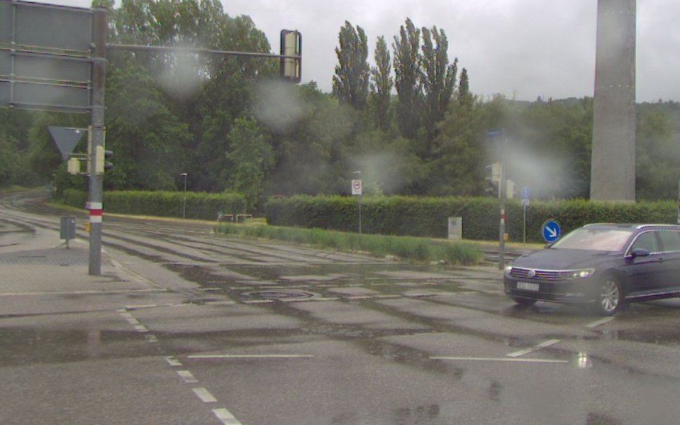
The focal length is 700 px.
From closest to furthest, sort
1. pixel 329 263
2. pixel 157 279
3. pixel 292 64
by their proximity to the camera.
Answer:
pixel 157 279
pixel 292 64
pixel 329 263

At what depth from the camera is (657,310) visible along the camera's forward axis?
38.4 ft

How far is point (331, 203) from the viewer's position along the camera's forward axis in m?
54.2

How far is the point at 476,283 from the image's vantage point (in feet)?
51.9

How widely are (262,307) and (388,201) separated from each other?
1546 inches

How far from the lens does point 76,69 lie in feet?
53.1

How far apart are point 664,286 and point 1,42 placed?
14.5 metres

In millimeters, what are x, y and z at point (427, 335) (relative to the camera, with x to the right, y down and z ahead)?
(1058, 1466, 8696)

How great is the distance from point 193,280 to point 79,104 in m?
5.10

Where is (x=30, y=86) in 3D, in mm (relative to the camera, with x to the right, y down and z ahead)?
(-7183, -2807, 15747)

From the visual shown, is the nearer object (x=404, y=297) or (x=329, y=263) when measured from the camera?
(x=404, y=297)

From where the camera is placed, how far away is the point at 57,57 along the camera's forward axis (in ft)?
52.4

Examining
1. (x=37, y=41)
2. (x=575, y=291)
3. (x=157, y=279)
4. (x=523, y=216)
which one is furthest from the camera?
(x=523, y=216)

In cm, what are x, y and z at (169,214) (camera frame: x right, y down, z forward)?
(-1678, 19, 6761)

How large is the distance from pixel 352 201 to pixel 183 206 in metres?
24.8

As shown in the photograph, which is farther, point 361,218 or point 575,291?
point 361,218

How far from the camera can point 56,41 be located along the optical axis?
1598 centimetres

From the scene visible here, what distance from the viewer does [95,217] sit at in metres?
16.0

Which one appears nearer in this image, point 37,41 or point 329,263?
point 37,41

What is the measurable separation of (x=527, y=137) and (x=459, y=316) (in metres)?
11.7

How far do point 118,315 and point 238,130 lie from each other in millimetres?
68114

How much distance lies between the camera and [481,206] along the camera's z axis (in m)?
46.0

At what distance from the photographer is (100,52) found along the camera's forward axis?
16.0 metres
